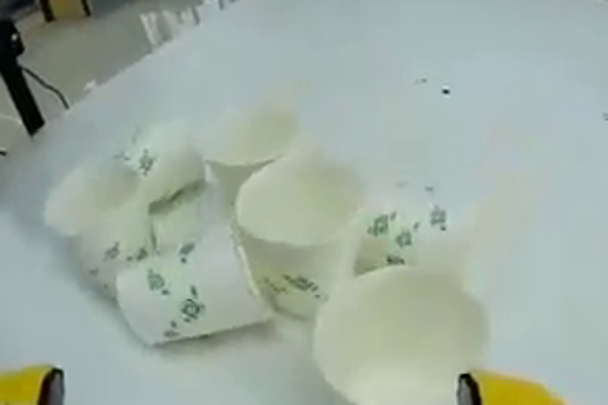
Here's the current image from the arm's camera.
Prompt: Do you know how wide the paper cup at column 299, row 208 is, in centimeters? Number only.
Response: 6.6

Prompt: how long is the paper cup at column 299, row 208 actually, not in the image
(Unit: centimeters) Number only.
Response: 10.1

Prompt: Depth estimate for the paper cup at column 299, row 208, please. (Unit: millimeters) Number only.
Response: 242

